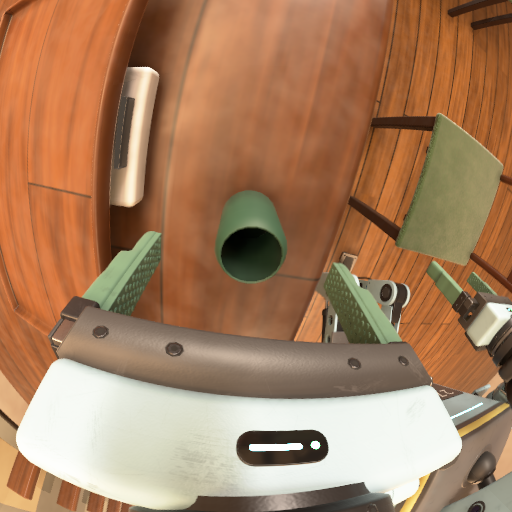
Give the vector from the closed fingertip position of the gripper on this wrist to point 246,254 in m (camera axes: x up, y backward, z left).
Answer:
(0.005, -0.100, 0.005)

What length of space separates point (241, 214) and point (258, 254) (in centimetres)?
6.9

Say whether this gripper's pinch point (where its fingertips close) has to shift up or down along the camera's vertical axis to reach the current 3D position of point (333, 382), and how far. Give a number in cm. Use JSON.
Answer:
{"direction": "down", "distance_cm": 3.0}

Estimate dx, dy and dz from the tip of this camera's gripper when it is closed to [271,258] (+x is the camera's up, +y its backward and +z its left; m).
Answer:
(0.001, -0.075, -0.020)

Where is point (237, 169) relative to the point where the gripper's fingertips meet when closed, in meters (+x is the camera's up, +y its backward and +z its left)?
(0.097, -0.099, 0.015)

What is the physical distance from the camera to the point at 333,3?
0.512ft

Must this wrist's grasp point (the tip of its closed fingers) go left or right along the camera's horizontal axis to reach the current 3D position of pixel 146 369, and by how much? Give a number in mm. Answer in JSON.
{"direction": "left", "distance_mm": 20}

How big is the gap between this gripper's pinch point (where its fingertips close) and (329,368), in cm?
10.0

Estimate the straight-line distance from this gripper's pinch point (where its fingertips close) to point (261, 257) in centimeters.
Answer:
9.0

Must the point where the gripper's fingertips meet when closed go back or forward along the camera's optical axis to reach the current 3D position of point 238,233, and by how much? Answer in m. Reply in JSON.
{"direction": "forward", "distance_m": 0.131}

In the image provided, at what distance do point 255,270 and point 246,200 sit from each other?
66 millimetres

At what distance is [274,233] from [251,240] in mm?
106

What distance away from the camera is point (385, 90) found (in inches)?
31.53

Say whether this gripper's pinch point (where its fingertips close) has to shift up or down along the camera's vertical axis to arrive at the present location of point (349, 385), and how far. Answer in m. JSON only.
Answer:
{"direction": "down", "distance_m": 0.031}

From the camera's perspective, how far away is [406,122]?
627 millimetres

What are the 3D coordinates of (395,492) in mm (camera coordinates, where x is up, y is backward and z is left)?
(-326, -178, -193)

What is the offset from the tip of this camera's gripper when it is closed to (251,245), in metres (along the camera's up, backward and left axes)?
(0.015, -0.120, 0.000)

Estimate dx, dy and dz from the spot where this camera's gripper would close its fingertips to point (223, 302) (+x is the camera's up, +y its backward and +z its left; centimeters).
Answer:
(-6.2, -18.2, 4.0)

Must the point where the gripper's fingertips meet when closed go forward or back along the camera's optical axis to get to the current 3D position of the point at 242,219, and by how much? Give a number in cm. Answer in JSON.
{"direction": "forward", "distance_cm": 2.9}

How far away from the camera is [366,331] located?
0.104 meters
